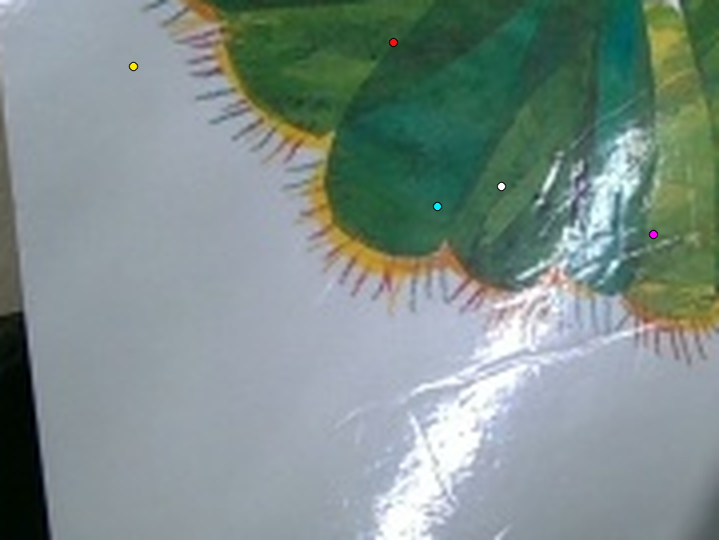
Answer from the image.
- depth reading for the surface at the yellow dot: 78 mm
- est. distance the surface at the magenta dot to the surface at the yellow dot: 56 mm
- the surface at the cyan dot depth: 88 mm
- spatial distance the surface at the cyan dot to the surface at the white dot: 8 mm
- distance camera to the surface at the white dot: 90 mm
